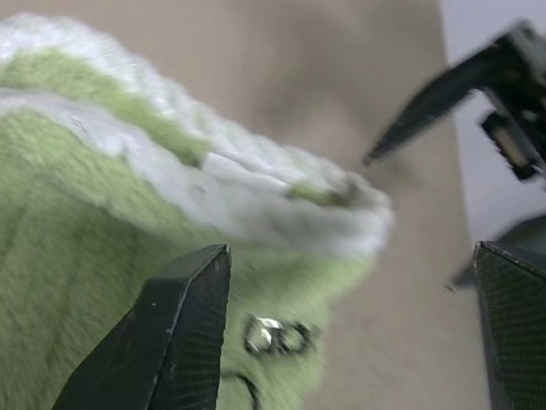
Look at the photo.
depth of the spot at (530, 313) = 8.0 cm
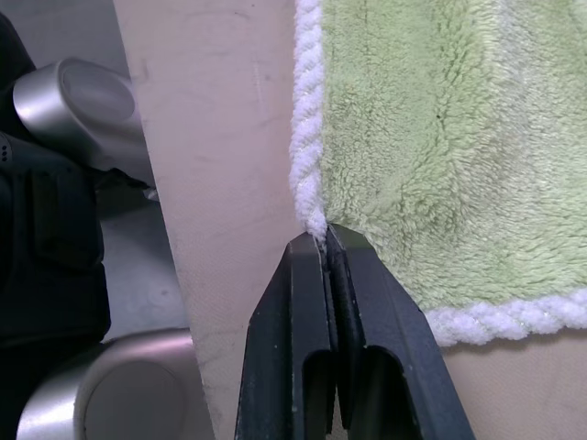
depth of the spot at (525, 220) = 9.9 cm
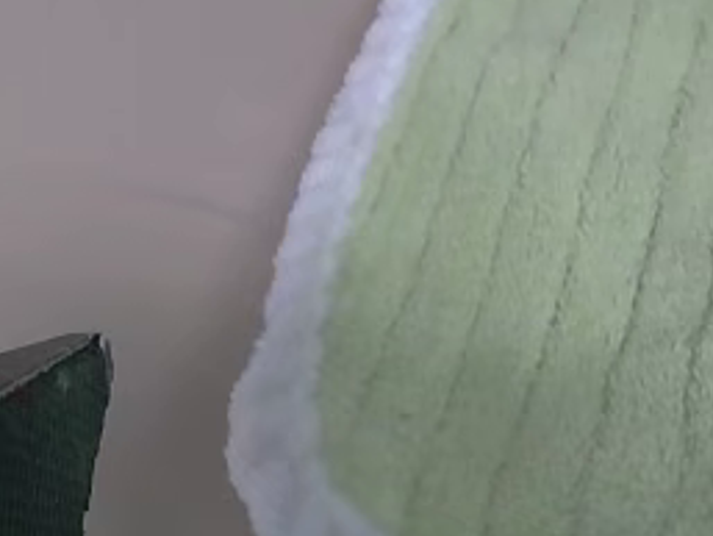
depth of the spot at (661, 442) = 14.9 cm
